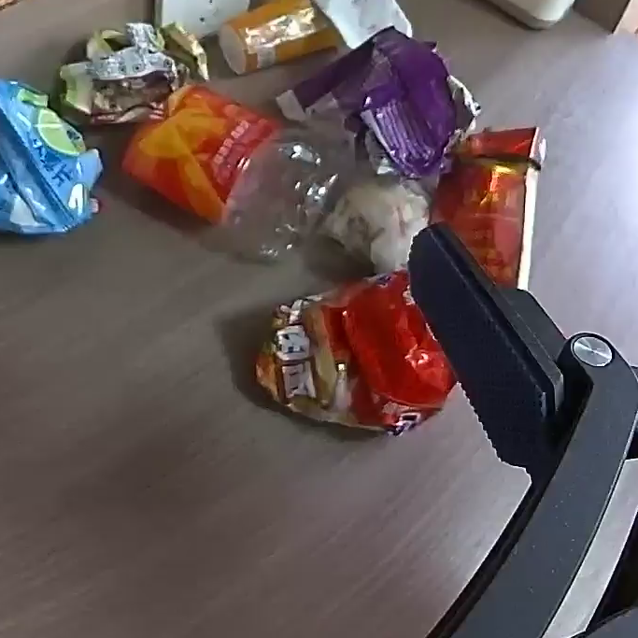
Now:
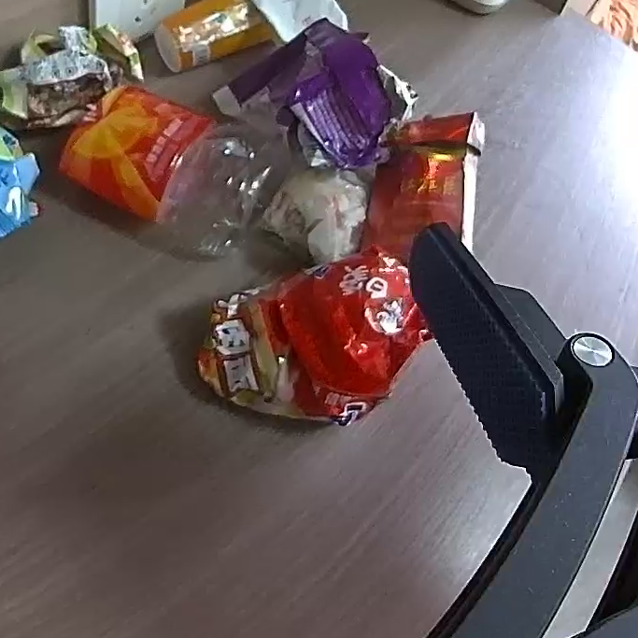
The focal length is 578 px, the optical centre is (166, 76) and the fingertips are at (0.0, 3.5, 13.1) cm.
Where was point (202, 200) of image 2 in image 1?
[267, 204]
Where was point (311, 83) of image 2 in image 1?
[380, 91]
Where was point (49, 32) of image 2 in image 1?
[115, 27]
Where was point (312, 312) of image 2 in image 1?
[374, 321]
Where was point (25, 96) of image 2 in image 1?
[90, 91]
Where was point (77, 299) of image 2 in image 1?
[136, 299]
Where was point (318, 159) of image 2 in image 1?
[384, 167]
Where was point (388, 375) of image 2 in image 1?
[446, 386]
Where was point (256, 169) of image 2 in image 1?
[323, 175]
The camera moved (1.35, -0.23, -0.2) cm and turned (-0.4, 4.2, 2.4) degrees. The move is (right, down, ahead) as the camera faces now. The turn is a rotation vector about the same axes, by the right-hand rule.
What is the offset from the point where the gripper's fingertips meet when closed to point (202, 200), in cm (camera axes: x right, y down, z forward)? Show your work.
In image 1: (267, 204)
Lens distortion: too large to triangulate
Depth by eye ≈ 28.7 cm
Right of the camera = (x − centre x) × depth / focal length = (202 − 166) × 28.7 / 578 = 1.8 cm
Down from the camera = (y − centre y) × depth / focal length = (200 − 76) × 28.7 / 578 = 6.2 cm
From the fingertips = (right, down, depth) − fingertips = (1.8, 6.2, 28.7) − (0.0, 3.5, 13.1) = (1.8, 2.7, 15.6) cm
If I closed now, would that point be between the fingertips? no
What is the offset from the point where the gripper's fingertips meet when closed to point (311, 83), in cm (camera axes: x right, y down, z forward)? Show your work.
In image 1: (380, 91)
Lens distortion: too large to triangulate
Depth by eye ≈ 27.0 cm
Right of the camera ≈ 7.0 cm
Down from the camera ≈ 0.4 cm
From the fingertips = (right, down, depth) − fingertips = (7.0, 0.4, 27.0) − (0.0, 3.5, 13.1) = (7.0, -3.1, 13.9) cm
If I closed now, would that point be between the fingertips? no
